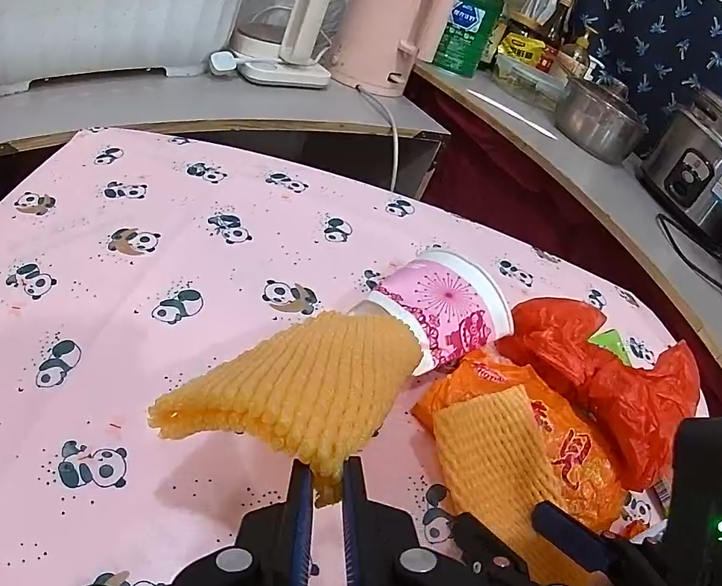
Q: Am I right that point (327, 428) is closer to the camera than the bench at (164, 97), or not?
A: yes
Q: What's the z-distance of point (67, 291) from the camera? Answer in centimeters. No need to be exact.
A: ~24 centimeters
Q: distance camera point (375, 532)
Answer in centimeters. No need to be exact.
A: ~8 centimeters
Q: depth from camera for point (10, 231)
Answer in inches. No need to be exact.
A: ~10 inches
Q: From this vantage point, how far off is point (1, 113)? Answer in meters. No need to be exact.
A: ~0.40 meters
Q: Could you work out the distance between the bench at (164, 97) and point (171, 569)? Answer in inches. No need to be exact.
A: ~21 inches
